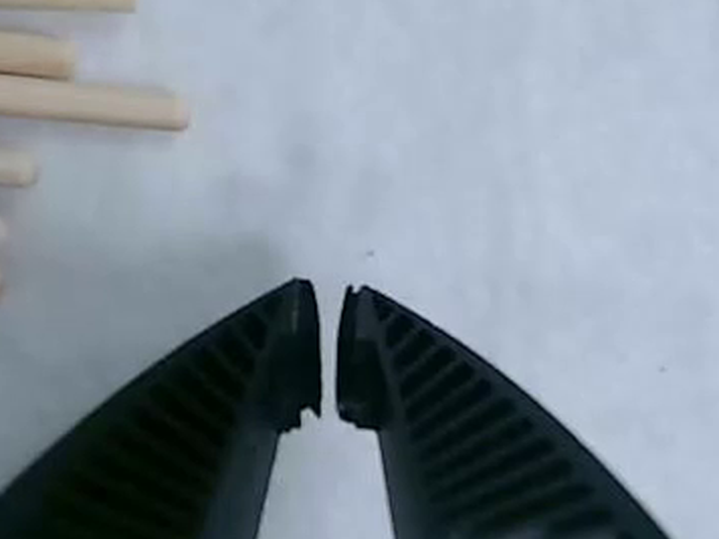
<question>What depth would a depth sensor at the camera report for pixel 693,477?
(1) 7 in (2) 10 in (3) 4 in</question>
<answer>1</answer>
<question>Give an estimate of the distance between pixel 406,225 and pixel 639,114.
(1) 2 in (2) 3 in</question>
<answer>1</answer>
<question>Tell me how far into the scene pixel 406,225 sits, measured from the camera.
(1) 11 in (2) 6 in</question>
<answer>2</answer>
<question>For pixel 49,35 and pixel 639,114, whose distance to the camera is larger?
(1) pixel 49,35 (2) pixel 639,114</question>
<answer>2</answer>
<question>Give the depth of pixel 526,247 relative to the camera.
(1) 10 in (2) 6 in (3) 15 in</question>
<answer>2</answer>
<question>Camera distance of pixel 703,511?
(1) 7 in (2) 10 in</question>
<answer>1</answer>
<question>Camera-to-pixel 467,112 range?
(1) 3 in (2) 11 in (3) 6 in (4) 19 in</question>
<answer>3</answer>
